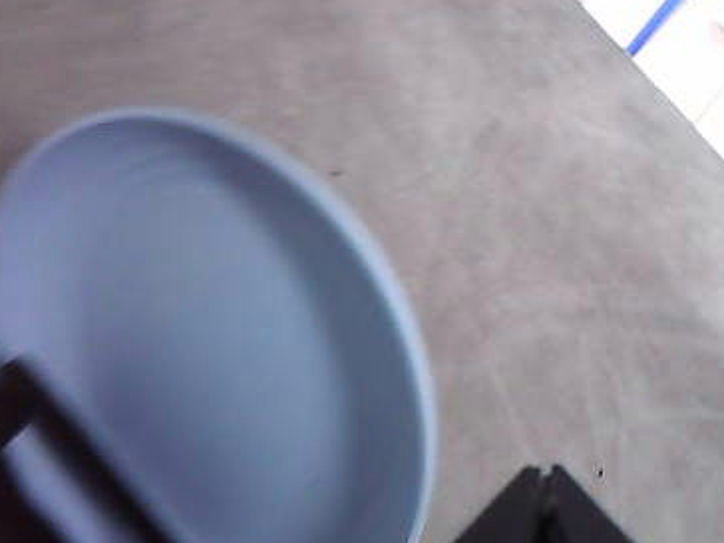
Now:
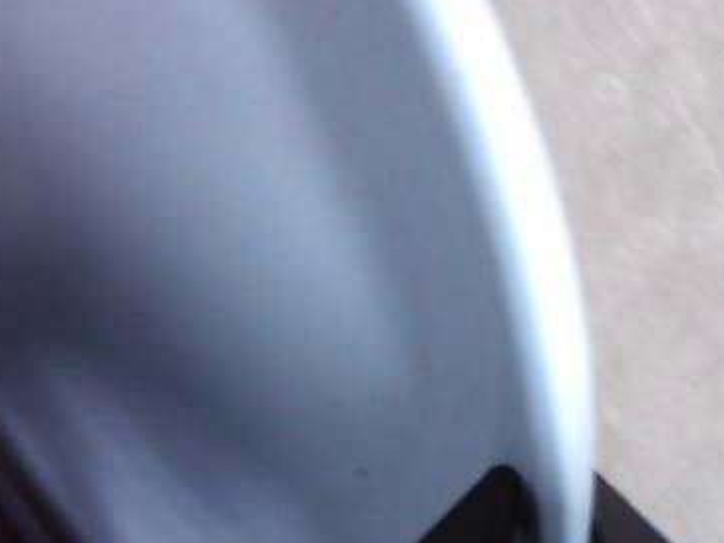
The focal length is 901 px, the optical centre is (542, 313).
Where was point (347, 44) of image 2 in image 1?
[308, 291]
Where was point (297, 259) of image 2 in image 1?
[278, 381]
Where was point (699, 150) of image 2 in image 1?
[466, 321]
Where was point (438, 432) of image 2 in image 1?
[347, 453]
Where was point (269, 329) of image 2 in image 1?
[260, 416]
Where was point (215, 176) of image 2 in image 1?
[237, 346]
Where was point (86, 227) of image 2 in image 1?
[156, 374]
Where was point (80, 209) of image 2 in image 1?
[154, 365]
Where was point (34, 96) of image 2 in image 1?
[137, 312]
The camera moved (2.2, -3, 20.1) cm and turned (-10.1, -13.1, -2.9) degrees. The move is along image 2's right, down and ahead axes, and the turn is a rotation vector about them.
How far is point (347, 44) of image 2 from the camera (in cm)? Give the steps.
Match in image 1: (308, 291)
Lens distortion: small
With the camera's turn undone = (308, 291) rotated by (10.1, 13.1, 2.9) degrees = (522, 126)
Shift in x = 522 - 347 = 175 px
Pixels from centre = 522 - 542 = -20 px
Depth = (focal length * move right - pixels from centre * move ahead) / shift = (901 * 2.2 - (-20) * 20.1) / 175 = (1982.2 - (-402)) / 175 = 2384.2 / 175 = 13.6 cm
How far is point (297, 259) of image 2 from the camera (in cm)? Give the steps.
Match in image 1: (278, 381)
Lens distortion: small
With the camera's turn undone = (278, 381) rotated by (10.1, 13.1, 2.9) degrees = (492, 214)
Shift in x = 492 - 297 = 195 px
Pixels from centre = 492 - 542 = -50 px
Depth = (focal length * move right - pixels from centre * move ahead) / shift = (901 * 2.2 - (-50) * 20.1) / 195 = (1982.2 - (-1005)) / 195 = 2987.2 / 195 = 15.3 cm
